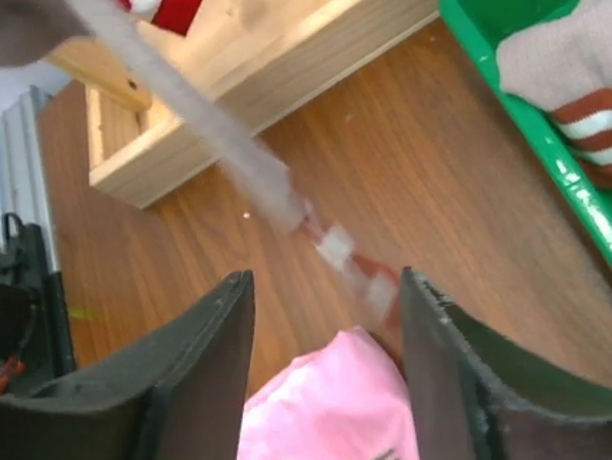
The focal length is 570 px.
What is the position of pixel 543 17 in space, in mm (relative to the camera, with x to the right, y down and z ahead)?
(145, -129, 332)

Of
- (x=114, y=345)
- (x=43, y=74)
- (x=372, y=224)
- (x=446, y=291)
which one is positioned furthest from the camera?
(x=43, y=74)

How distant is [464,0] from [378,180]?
0.395ft

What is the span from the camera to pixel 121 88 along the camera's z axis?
0.494 meters

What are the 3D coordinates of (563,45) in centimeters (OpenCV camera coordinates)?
(11.3, -8.1, 23.9)

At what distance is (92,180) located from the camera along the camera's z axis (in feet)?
1.474

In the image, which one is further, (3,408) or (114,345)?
(114,345)

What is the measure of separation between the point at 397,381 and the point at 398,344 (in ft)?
0.092

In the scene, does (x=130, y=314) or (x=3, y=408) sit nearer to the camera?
(x=3, y=408)

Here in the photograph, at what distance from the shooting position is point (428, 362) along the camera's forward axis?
0.353 feet

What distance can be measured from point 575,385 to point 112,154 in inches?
17.52

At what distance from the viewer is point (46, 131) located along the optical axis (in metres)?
0.622

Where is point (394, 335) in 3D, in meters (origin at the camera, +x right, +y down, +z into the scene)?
(0.052, 0.061, 0.329)

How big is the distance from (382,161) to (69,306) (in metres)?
0.308

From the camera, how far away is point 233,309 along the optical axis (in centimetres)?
11.8

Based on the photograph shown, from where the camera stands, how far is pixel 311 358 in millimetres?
318

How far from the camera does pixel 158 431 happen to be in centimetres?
7.0

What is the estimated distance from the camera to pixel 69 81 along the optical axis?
65.6 centimetres

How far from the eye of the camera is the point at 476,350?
0.291ft

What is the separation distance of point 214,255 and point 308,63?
6.11 inches

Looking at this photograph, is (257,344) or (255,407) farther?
(257,344)

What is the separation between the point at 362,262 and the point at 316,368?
0.249 feet

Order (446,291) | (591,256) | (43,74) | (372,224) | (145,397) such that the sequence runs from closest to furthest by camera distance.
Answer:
(145,397) < (591,256) < (446,291) < (372,224) < (43,74)
